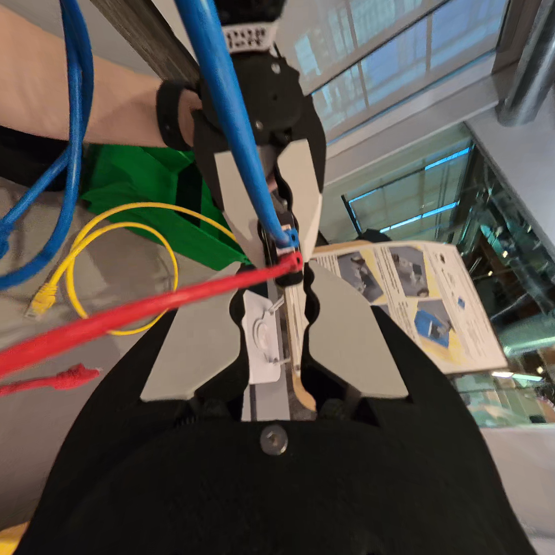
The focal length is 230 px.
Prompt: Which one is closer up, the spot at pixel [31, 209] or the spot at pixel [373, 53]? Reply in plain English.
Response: Checking the spot at pixel [31, 209] against the spot at pixel [373, 53], the one with less depth is the spot at pixel [31, 209].

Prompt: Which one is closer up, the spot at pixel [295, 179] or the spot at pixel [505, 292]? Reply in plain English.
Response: Checking the spot at pixel [295, 179] against the spot at pixel [505, 292], the one with less depth is the spot at pixel [295, 179].

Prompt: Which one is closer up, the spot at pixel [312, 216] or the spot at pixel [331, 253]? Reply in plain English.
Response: Checking the spot at pixel [312, 216] against the spot at pixel [331, 253], the one with less depth is the spot at pixel [312, 216].

